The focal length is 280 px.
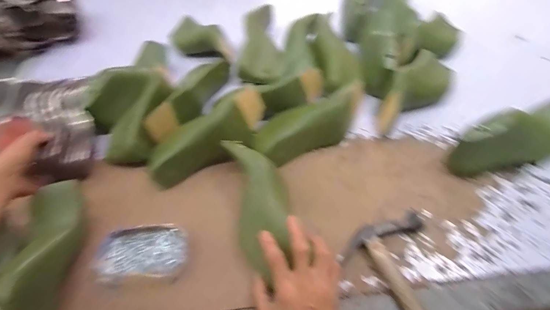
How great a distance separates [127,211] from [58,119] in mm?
210

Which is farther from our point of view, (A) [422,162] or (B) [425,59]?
(B) [425,59]

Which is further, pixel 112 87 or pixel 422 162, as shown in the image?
pixel 112 87

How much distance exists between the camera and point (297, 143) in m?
0.483

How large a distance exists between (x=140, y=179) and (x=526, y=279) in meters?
0.613

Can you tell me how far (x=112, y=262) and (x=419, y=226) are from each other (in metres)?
0.440

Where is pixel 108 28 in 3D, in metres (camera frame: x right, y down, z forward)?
(-0.610, -0.463, 1.042)

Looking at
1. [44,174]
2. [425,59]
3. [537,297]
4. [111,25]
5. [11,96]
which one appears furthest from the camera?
[111,25]

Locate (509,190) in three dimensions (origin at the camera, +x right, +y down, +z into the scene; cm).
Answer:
(36.0, 5.5, 41.7)

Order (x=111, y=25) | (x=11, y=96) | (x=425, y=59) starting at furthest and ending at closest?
(x=111, y=25) → (x=11, y=96) → (x=425, y=59)

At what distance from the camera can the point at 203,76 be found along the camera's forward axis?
0.561 metres

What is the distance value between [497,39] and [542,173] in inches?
21.27

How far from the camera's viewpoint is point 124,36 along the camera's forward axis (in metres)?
1.084

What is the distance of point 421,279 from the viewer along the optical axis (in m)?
0.364

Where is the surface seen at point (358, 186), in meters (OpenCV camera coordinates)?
(0.135, 0.050, 0.446)

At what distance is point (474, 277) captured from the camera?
35.6cm

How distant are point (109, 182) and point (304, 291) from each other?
1.309ft

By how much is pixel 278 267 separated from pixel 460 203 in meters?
0.295

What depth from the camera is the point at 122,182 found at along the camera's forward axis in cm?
52.3

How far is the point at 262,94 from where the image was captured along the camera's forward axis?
504mm

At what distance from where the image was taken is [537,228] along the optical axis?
1.258 feet

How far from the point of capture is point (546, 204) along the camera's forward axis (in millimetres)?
400

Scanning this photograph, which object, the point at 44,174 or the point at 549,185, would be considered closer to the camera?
the point at 549,185
